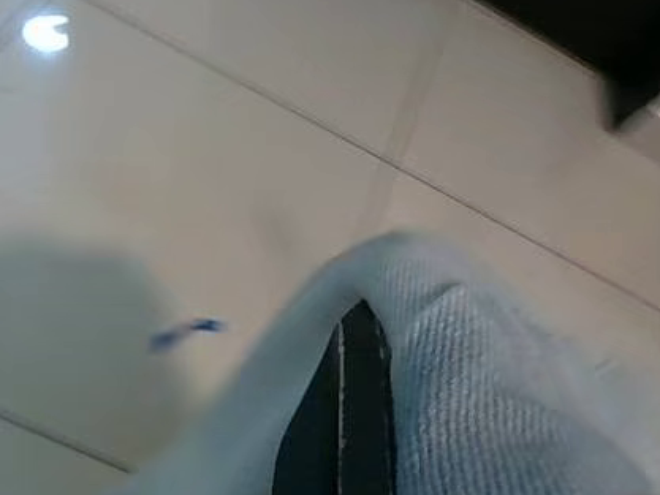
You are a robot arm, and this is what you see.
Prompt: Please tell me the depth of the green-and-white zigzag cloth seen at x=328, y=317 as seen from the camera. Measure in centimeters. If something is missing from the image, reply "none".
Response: none

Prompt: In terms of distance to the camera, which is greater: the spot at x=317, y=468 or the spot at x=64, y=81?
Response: spot at x=64, y=81

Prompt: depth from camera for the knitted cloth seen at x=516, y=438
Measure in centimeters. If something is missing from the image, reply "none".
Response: 7.0

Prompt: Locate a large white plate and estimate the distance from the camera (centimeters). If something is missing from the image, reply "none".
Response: none

